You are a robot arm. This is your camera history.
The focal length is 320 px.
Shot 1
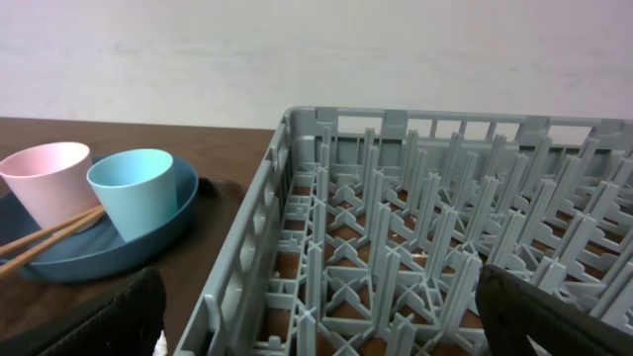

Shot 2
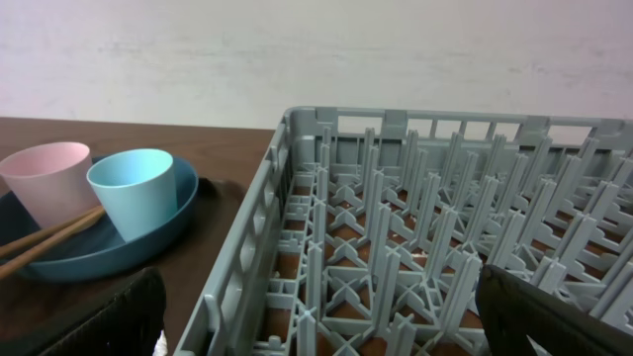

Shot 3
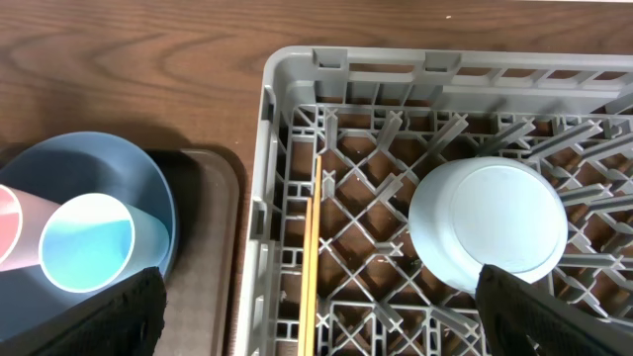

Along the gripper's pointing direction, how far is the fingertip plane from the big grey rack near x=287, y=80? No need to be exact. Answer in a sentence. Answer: The forward distance from the fingertips along the tool axis to the big grey rack near x=287, y=80 is 24 centimetres.
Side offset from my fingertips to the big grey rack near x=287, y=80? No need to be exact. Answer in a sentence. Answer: Measured left/right from the fingertips, the big grey rack near x=287, y=80 sits 3 centimetres to the left.
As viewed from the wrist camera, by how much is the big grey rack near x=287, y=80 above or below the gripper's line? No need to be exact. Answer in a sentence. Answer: In the gripper's frame, the big grey rack near x=287, y=80 sits relative to its pointing line, up or down, at 3 centimetres up.
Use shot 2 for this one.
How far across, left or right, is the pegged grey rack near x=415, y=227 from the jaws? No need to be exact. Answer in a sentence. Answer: The lateral shift required before the jaws line up with the pegged grey rack near x=415, y=227 is 11 centimetres to the right.
